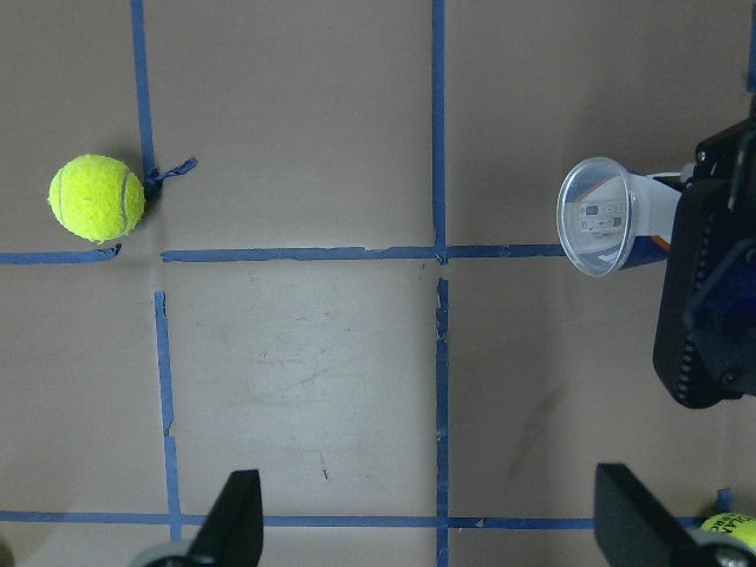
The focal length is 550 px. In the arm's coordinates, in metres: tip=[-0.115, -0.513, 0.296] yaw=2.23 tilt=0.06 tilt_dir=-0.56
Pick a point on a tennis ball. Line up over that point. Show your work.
Tennis ball: at (96, 200)
Going straight down, the gripper lands at: (415, 309)
Offset right in the image ~ -0.235 m
Offset up in the image ~ 0.091 m
Image right, in the arm's axes = (cos(yaw), sin(yaw)) = (cos(2.23), sin(2.23)) = (-0.612, 0.790)
Image up, in the arm's axes = (-sin(yaw), cos(yaw)) = (-0.790, -0.612)
Move = offset right * image right + offset up * image up = -0.235 * (-0.612, 0.790) + 0.091 * (-0.790, -0.612) = (0.072, -0.241) m
Goal = tip + move = (-0.115, -0.513) + (0.072, -0.241) = (-0.043, -0.754) m
Distance to move = sqrt(0.072**2 + (-0.241)**2) = 0.252 m
Lined up to begin with (within 0.02 m)? 0.252 >= 0.02, so no
